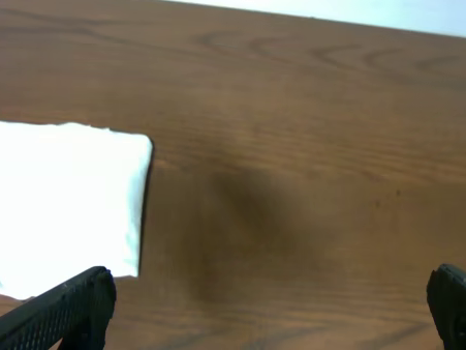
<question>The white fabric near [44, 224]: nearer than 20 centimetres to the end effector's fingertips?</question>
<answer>No.</answer>
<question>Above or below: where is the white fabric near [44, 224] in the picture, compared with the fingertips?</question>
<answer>Above.</answer>
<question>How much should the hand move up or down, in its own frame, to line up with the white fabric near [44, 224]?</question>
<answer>12.4 centimetres down.</answer>
